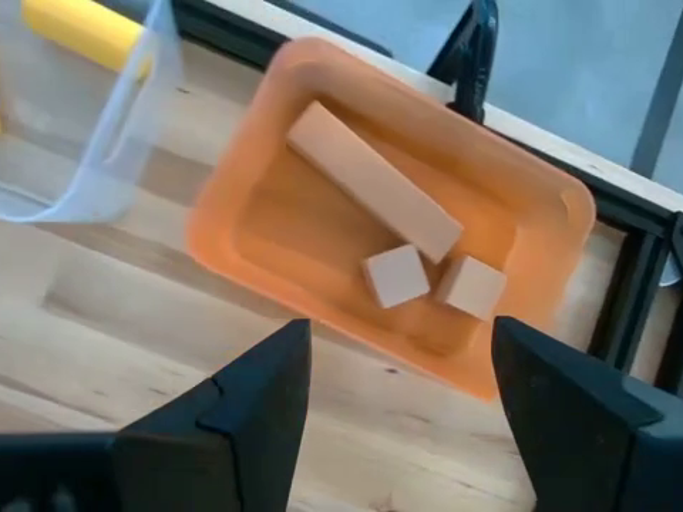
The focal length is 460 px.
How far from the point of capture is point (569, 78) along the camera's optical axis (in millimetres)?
1267

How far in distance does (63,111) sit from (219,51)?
0.331 ft

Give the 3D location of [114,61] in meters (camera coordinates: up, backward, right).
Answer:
(0.113, -0.273, -0.132)

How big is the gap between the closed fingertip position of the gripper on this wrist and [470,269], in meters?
0.179

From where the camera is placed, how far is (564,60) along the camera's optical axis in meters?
1.270

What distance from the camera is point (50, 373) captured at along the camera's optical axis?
10.87 inches

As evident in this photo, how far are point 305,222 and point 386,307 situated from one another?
0.075 metres

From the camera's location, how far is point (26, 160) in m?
0.282

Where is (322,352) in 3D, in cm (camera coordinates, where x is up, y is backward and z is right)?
(-6.0, -29.0, -1.2)

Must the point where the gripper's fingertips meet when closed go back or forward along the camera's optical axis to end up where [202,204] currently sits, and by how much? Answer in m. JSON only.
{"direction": "forward", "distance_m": 0.120}

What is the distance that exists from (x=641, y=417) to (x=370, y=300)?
0.237 metres

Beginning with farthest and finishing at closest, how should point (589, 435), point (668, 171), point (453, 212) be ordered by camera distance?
point (668, 171)
point (453, 212)
point (589, 435)

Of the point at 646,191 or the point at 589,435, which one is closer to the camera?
the point at 589,435

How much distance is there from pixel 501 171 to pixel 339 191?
0.100 meters

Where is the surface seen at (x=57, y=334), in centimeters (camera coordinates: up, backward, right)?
(-4.6, -27.8, -16.6)

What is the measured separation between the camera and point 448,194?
299 millimetres

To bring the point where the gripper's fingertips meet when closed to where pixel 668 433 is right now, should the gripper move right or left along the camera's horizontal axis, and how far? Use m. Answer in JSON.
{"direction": "right", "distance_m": 0.024}

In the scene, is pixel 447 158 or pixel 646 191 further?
pixel 646 191

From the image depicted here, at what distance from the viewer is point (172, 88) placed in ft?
0.955

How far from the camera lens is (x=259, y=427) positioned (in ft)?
0.231

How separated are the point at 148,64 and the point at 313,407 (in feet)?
0.700

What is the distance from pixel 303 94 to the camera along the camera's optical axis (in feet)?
0.921

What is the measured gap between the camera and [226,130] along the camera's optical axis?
0.294 metres

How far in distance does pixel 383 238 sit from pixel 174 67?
16.0cm

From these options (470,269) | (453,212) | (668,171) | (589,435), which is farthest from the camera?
(668,171)

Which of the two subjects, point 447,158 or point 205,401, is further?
point 447,158

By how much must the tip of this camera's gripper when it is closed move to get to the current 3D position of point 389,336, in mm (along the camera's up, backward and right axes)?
(-33, -186, 15)
